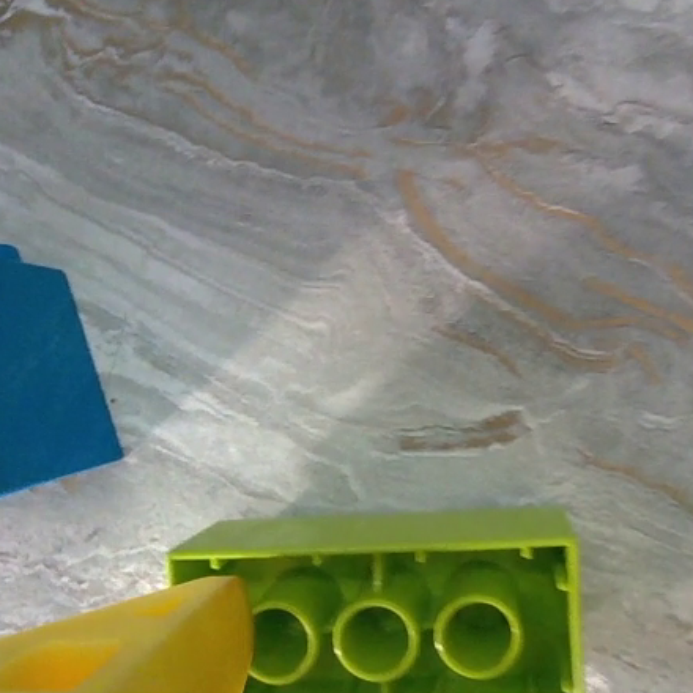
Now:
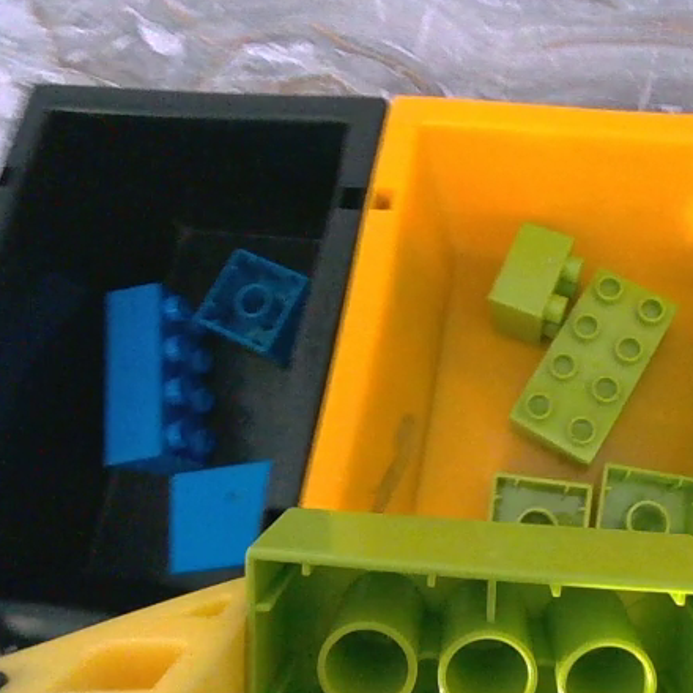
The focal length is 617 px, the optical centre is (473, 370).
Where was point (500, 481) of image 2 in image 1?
out of view
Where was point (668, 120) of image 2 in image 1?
out of view
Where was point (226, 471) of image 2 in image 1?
out of view
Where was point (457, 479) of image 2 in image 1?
out of view
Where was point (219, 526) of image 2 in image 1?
out of view
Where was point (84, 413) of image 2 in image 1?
out of view
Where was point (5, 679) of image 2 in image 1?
on the gripper
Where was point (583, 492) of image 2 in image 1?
out of view
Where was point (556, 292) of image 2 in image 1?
out of view
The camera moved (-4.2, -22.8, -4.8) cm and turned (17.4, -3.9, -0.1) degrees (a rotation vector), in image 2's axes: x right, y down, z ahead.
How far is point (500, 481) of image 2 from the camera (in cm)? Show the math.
Same point in image 1: out of view, so can't triangulate
Depth ≈ 20.4 cm
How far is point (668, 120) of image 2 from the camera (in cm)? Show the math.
Same point in image 1: out of view, so can't triangulate
Depth ≈ 16.8 cm
